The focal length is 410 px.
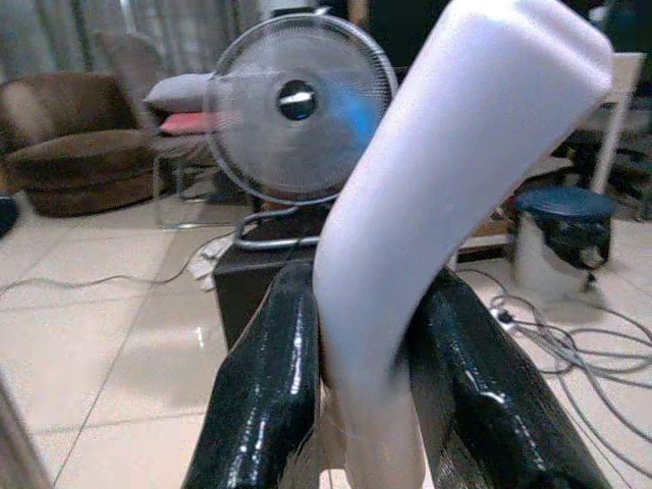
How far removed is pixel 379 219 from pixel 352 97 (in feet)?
2.949

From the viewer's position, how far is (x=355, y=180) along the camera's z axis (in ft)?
0.243

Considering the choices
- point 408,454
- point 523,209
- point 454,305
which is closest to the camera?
point 454,305

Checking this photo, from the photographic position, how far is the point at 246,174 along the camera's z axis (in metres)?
0.922

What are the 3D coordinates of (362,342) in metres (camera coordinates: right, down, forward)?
(0.006, 0.019, 0.074)

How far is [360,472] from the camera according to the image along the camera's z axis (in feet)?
0.302

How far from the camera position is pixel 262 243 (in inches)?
36.87

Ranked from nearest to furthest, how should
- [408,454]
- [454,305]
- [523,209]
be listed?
[454,305], [408,454], [523,209]

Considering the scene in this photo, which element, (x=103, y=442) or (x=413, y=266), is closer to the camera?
(x=413, y=266)

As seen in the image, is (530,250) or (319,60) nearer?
(319,60)

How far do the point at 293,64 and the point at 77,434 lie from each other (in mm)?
928

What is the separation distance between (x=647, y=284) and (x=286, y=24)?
127.2 centimetres

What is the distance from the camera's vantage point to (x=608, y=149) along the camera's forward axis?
1249mm

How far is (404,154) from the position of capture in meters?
0.066

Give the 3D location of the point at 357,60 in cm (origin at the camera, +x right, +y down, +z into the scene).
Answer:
(6.8, -40.2, 91.6)

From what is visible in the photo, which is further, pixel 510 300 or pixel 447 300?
pixel 510 300

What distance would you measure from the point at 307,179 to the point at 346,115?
168 millimetres

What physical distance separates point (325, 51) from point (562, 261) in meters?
0.834

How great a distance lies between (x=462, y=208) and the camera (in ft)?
0.215

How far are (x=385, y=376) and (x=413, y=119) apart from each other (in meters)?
0.046

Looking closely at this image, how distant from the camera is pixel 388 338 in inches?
2.84

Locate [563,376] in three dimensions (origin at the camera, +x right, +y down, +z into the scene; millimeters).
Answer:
(545, 315, 934)

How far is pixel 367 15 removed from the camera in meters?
1.024
